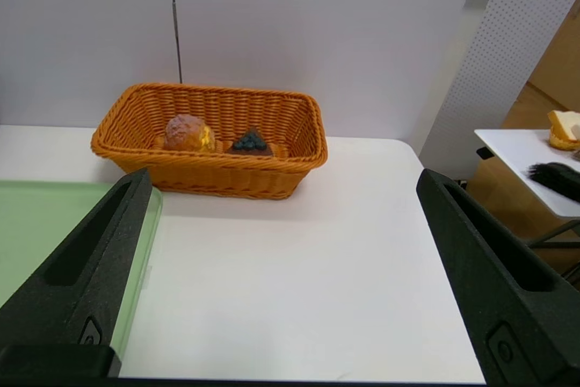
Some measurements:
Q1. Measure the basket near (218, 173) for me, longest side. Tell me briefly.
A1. The length of the basket near (218, 173) is about 29.0cm.

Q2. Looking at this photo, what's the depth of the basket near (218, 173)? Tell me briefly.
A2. The depth of the basket near (218, 173) is 43.9cm.

